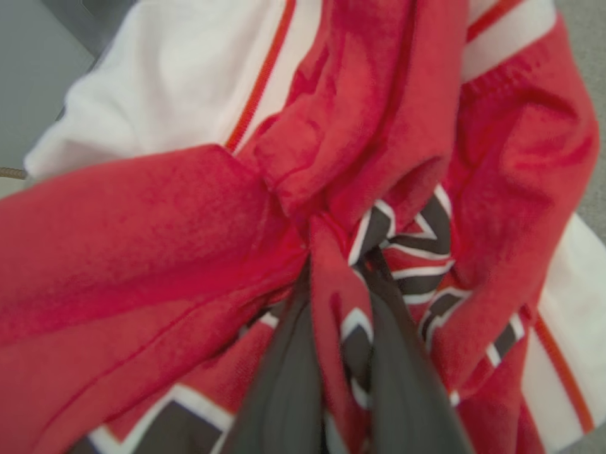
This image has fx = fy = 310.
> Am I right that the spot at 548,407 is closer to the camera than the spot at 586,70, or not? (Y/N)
Y
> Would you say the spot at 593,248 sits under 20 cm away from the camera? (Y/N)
Y
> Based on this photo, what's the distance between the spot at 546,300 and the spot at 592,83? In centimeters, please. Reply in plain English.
Going straight from the spot at 546,300 to the spot at 592,83 covers 10.2 cm.
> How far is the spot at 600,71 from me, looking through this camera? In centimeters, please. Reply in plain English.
In camera coordinates, the spot at 600,71 has a depth of 11.1 cm.
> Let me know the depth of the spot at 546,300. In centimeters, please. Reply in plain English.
From the lens, the spot at 546,300 is about 7.7 cm away.
